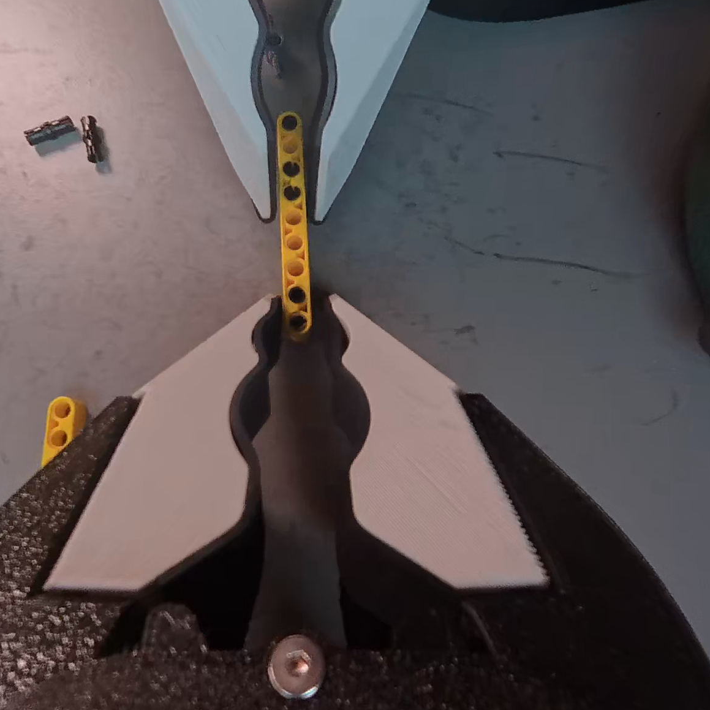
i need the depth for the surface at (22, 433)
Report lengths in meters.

Roughly 0.140 meters.

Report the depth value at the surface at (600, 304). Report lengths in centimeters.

Roughly 16.1 centimeters.

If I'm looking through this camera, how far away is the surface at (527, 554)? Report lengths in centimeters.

Roughly 7.1 centimeters.

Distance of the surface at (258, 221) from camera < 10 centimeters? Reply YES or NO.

NO.

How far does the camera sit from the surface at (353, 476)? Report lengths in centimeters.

Roughly 8.0 centimeters.

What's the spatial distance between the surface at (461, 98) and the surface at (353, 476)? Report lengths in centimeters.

Roughly 14.9 centimeters.

